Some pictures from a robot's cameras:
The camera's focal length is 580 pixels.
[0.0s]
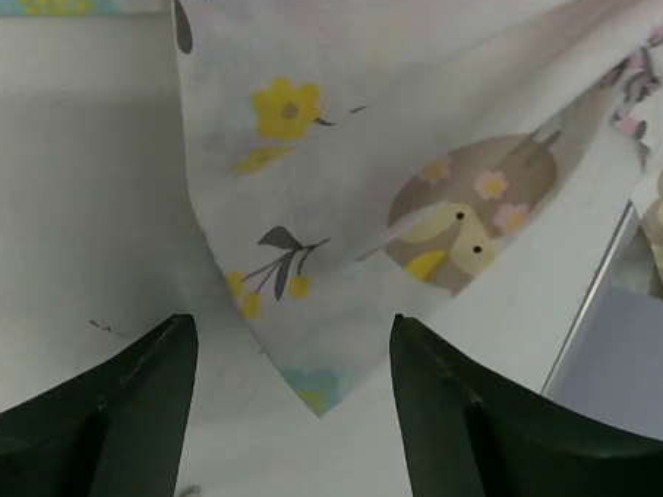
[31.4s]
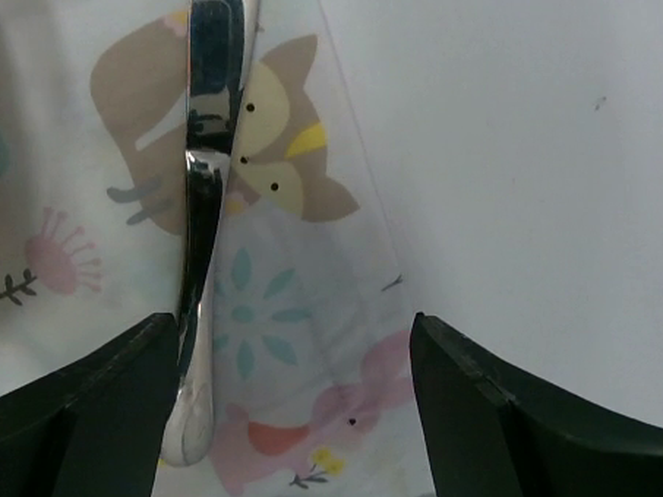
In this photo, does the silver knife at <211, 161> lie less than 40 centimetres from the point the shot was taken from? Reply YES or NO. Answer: YES
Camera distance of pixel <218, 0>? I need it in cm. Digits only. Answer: 13.7
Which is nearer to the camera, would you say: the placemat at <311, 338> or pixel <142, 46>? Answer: pixel <142, 46>
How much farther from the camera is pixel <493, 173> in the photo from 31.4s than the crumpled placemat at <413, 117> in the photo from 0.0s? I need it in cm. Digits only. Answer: 2.7
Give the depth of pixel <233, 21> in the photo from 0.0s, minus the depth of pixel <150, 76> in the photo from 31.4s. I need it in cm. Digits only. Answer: -2.5
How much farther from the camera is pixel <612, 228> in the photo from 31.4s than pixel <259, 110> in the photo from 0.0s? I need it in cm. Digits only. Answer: 7.4
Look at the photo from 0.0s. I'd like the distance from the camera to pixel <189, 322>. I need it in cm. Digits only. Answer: 14.2
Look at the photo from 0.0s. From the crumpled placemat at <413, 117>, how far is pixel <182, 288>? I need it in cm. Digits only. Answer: 7.3
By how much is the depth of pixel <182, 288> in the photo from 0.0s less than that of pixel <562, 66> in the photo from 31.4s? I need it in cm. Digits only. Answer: 2.9
